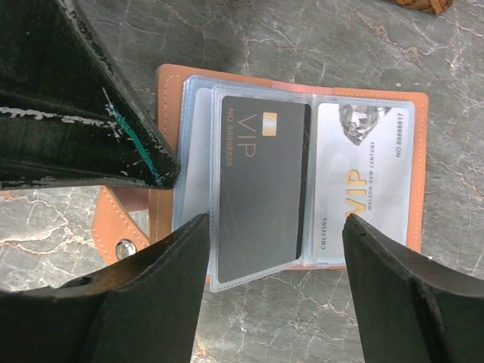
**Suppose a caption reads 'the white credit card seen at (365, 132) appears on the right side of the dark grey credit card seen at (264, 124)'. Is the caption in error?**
no

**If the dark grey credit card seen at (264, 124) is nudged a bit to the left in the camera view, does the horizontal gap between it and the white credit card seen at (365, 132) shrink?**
no

